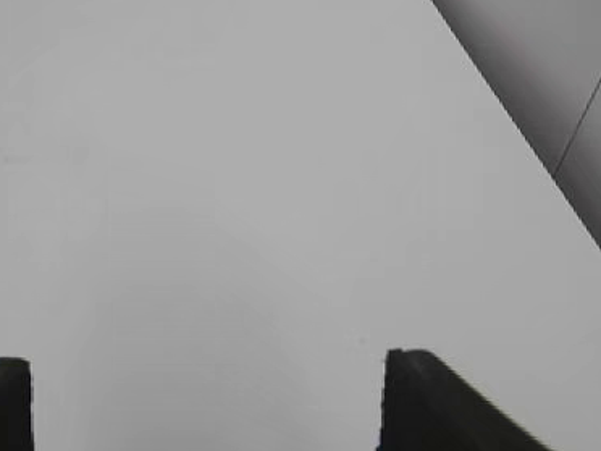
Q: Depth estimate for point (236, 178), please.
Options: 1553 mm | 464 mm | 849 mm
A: 464 mm
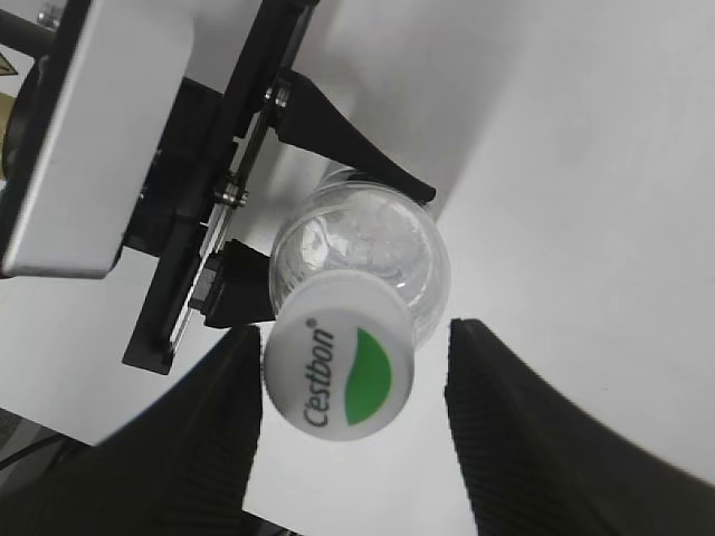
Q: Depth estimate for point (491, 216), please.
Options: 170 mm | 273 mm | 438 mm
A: 273 mm
